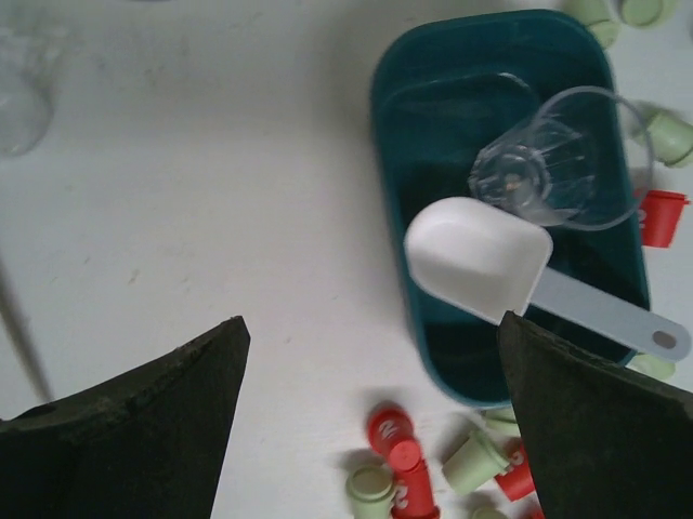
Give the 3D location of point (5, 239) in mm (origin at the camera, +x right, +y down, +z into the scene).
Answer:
(-232, -15, 285)

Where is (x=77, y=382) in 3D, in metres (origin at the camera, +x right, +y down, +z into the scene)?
(-0.189, 0.085, 0.294)

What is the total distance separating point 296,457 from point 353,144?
238 mm

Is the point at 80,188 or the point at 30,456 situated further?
the point at 80,188

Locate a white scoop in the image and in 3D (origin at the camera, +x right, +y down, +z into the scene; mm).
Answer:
[482, 260], at (94, -1, 294)

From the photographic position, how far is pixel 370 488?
297 mm

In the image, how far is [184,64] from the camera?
296 mm

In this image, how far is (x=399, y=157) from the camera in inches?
12.47

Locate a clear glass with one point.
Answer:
[563,162]

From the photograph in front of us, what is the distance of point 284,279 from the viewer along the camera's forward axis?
311mm

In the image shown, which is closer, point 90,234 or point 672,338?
point 672,338

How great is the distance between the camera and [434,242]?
29.4 cm

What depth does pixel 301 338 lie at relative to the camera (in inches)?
12.35

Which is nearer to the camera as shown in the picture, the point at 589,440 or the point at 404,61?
the point at 589,440

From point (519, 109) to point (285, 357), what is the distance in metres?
0.258

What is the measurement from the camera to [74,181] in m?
0.290

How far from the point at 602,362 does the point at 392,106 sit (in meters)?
0.264

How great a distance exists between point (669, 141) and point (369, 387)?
299 millimetres

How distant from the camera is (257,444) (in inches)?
12.28

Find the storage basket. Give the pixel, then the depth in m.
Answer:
(433, 97), 0.318 m
